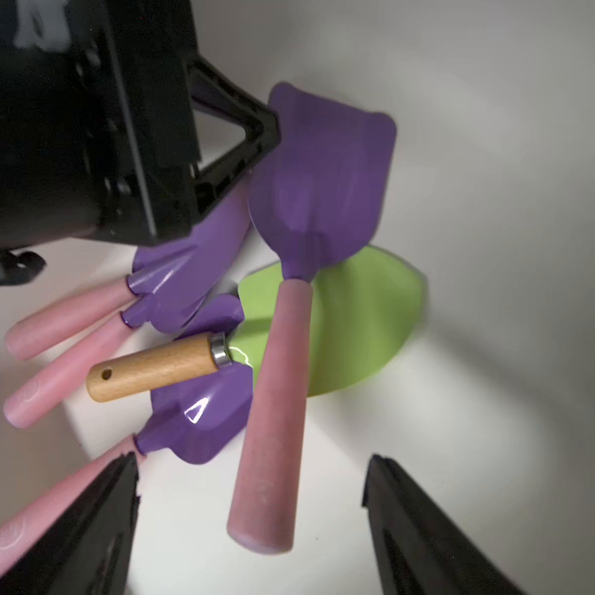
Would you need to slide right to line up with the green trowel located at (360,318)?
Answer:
Yep.
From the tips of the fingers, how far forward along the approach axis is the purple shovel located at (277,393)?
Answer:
Approximately 4.2 cm.
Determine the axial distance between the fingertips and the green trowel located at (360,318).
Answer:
8.3 cm forward.
